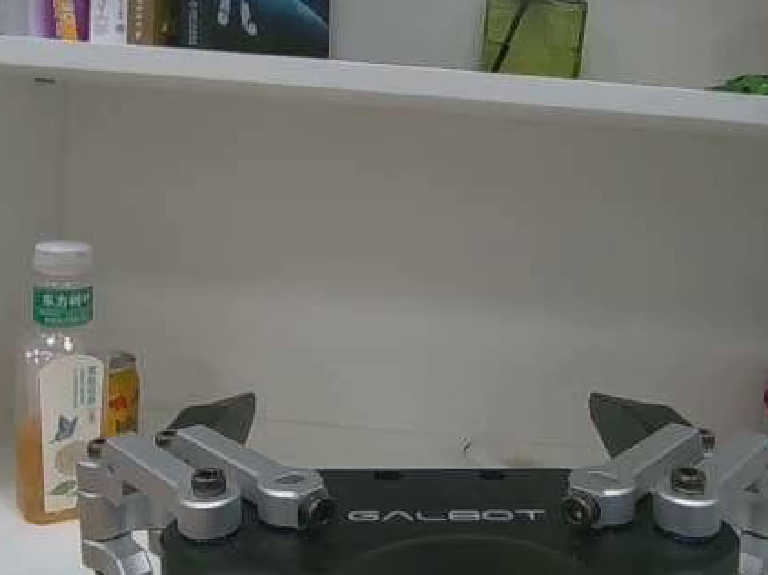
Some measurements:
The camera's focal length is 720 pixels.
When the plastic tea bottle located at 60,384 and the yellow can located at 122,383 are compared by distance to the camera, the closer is the plastic tea bottle.
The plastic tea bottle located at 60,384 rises 0.20 m from the tabletop.
